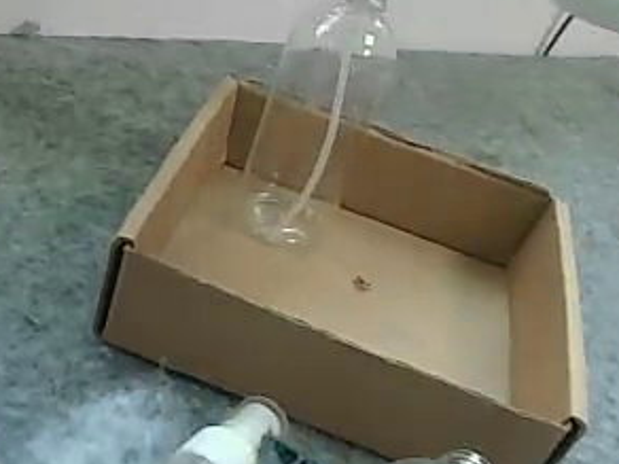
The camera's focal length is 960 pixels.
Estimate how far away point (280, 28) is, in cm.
57.1
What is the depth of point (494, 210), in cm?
41.8
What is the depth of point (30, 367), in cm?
30.5
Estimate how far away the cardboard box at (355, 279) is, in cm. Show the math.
True span ≈ 15.6 cm
Endpoints: (143, 195), (586, 371)
Span in the image = √((586 − 143)² + (371 − 195)²) = 477 px
Distance from the camera = focal length × true span / span in the image = 960 × 15.6 / 477 = 31.4 cm
